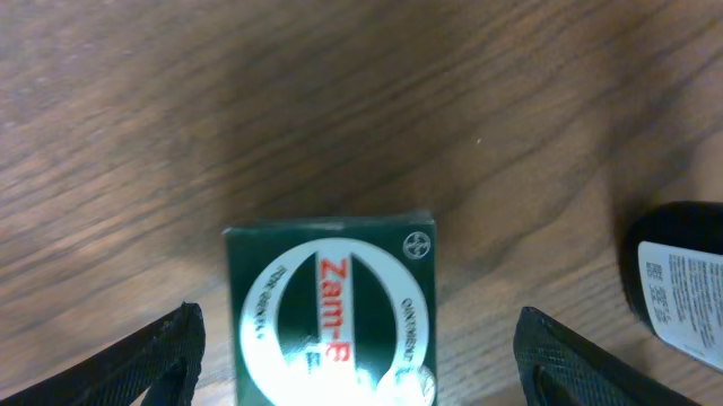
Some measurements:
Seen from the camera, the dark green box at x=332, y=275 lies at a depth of 0.11 meters.
